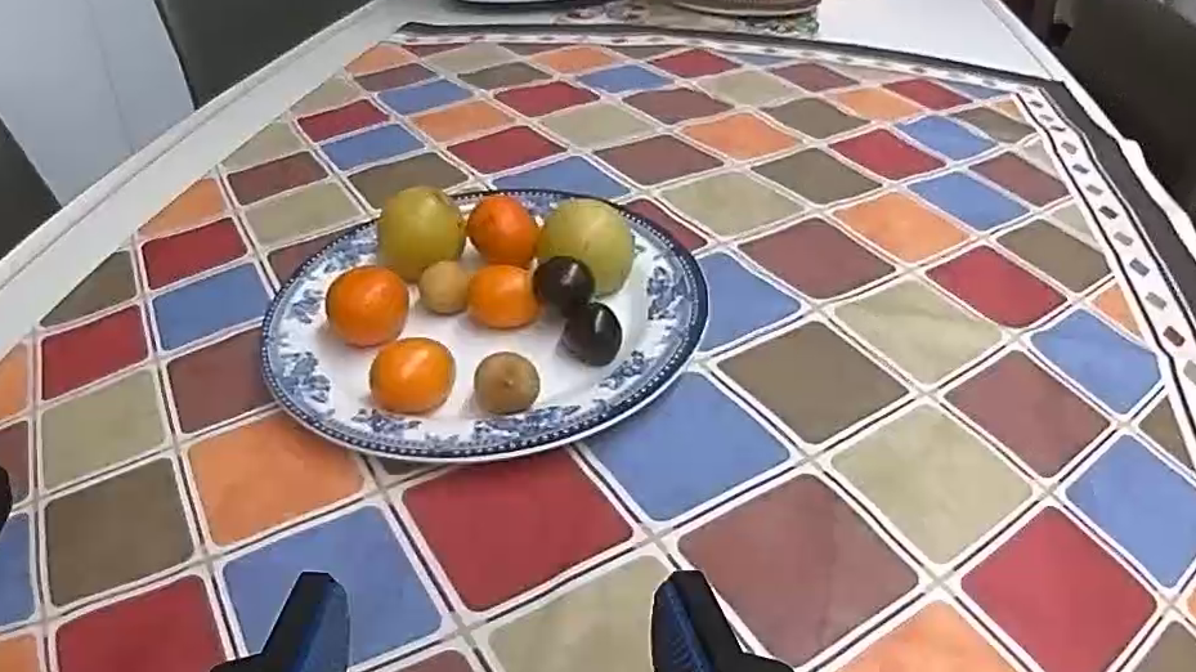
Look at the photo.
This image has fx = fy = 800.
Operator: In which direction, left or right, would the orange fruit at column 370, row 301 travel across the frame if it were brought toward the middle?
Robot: right
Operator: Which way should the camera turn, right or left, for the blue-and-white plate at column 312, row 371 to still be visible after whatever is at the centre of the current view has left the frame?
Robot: left
